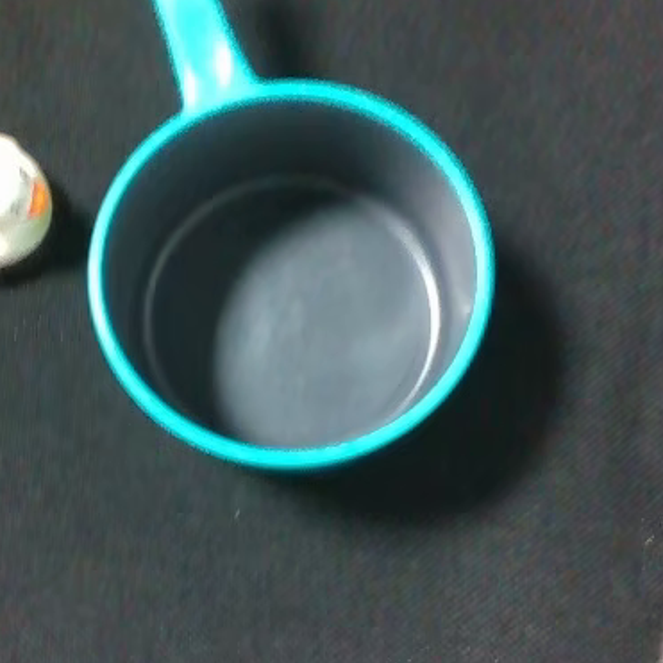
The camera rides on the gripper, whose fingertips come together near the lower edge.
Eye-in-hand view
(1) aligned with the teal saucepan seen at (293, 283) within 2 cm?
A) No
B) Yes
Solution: A
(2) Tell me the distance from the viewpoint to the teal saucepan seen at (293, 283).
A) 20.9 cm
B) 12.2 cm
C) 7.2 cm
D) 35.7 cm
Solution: D
